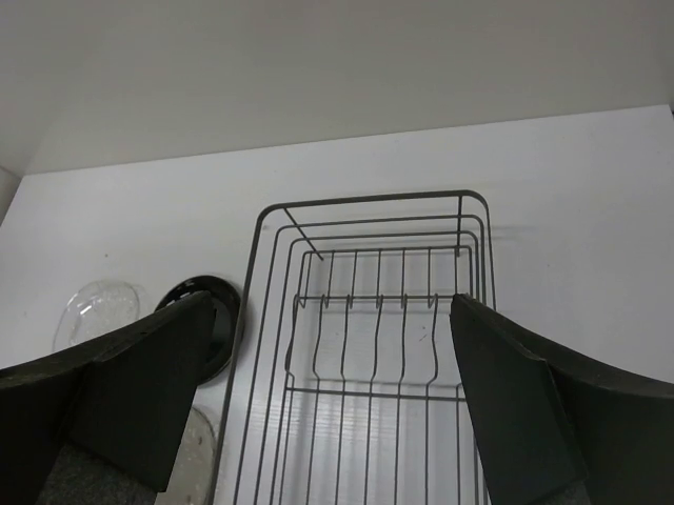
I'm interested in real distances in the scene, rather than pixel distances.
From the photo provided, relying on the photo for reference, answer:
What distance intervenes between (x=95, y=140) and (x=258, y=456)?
0.572 meters

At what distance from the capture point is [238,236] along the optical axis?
60.4 cm

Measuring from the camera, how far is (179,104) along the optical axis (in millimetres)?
586

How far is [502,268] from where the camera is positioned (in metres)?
0.476

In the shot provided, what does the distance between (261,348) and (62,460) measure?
46.4 cm

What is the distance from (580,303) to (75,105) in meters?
0.731

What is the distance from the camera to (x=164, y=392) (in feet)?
0.363

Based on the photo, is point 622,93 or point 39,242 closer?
point 622,93

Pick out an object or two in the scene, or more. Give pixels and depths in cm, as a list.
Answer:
- black plate [226, 316]: 55.3 cm

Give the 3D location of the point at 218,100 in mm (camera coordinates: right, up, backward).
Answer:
(-177, 207, -571)

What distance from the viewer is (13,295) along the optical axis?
2.274 feet

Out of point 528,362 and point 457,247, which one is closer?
point 528,362

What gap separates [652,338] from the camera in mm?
407

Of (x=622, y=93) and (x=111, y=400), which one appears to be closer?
(x=111, y=400)

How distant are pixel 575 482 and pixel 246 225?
0.574m

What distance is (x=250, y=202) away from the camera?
62.2cm

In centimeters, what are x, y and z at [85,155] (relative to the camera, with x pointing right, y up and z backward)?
(-46.7, 16.9, -73.3)

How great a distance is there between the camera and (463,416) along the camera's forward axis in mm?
426
